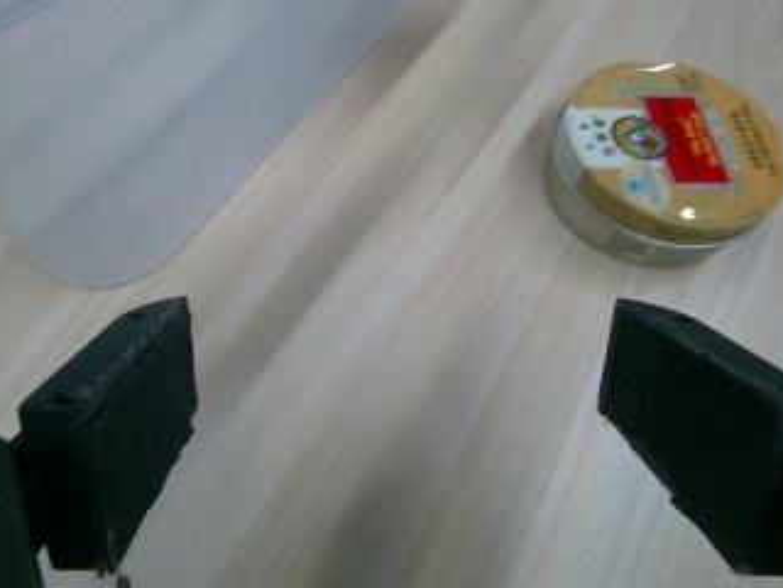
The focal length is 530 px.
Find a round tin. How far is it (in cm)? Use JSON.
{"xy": [666, 160], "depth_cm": 16.2}
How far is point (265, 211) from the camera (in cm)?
17.8
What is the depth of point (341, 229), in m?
0.176
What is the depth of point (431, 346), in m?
0.159
